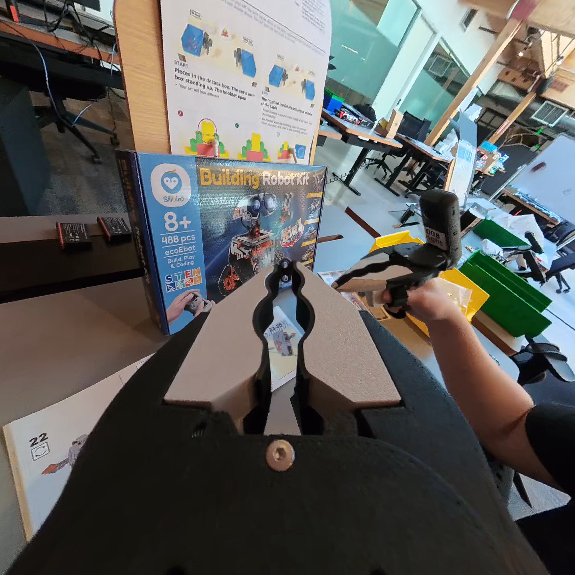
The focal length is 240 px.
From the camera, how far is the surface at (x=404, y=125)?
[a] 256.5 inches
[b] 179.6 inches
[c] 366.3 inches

[b] 179.6 inches

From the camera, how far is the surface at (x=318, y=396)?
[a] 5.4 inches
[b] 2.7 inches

[b] 2.7 inches

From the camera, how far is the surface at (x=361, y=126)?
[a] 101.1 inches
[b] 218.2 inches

[a] 101.1 inches

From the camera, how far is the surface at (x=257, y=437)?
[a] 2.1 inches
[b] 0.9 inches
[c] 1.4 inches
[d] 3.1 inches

[a] 2.1 inches

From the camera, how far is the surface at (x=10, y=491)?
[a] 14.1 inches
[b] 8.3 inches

[b] 8.3 inches

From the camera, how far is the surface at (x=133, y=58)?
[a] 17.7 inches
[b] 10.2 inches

[b] 10.2 inches

